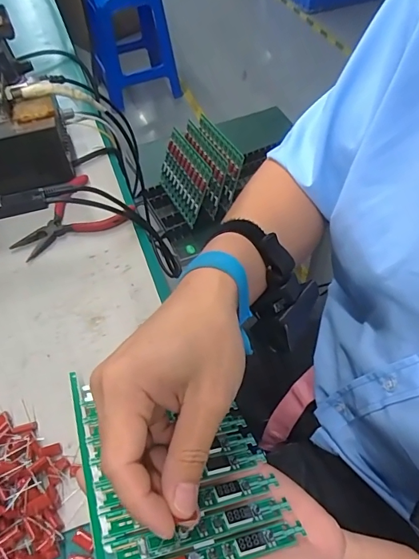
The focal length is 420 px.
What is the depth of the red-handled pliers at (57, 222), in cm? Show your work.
Edge pixels: (9, 249), (86, 175)
Real size across the view: about 11.3 cm
Size in pixels = sqrt((86 - 9)^2 + (249 - 175)^2) = 107 px
Depth = focal length * real size / size in pixels = 420 * 11.3 / 107 = 44.4 cm
